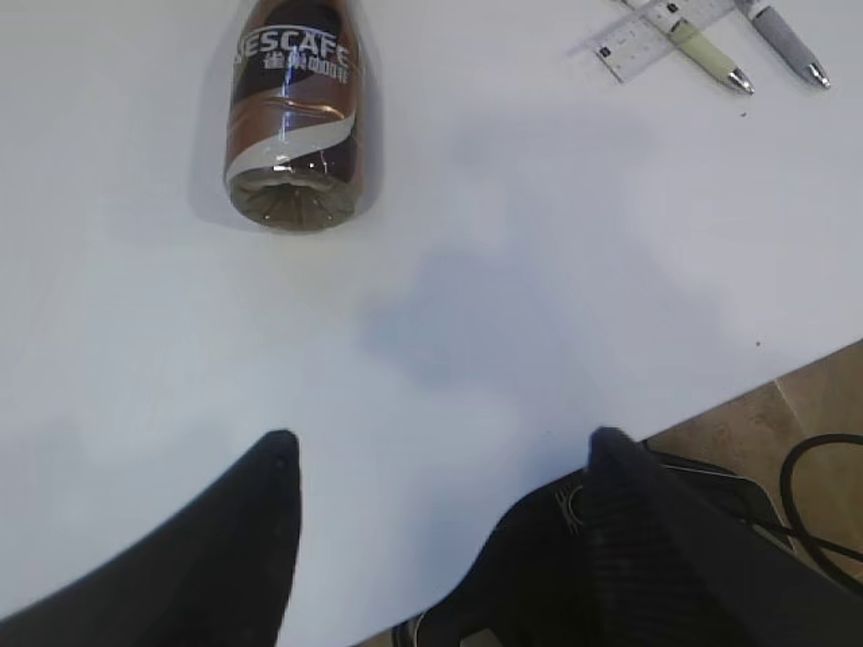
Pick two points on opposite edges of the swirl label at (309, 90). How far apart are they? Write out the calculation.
Actual size ≈ 5.3 cm
Endpoints: (232, 90), (358, 91)
Apparent size = sqrt((358 - 232)^2 + (91 - 90)^2) = 126 px
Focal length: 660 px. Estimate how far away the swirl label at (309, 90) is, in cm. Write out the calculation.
Depth = focal length * actual size / apparent size = 660 * 5.3 / 126 = 27.8 cm
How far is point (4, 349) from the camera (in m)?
0.290
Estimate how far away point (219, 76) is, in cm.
33.3
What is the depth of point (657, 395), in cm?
31.6
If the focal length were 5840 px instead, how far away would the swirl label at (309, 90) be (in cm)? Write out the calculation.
Depth = focal length * actual size / apparent size = 5840 * 5.3 / 126 = 245.7 cm
